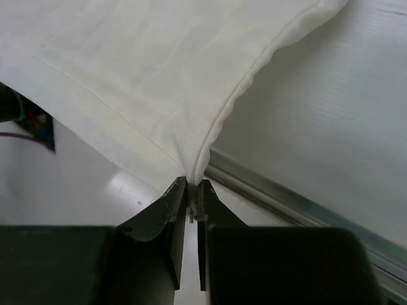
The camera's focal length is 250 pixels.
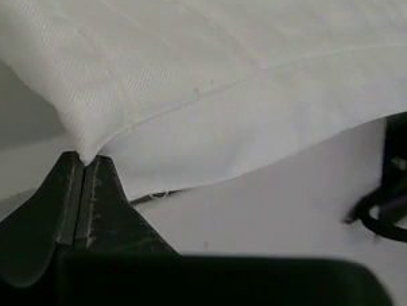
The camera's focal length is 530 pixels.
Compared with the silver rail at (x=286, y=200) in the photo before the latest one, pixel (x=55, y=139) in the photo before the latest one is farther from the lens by 18.2 centimetres.
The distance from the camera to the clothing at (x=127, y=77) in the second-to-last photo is 22.9 centimetres.
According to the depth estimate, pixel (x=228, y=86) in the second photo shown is 24.3 centimetres from the camera.
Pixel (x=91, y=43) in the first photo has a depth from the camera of 25.5 centimetres.
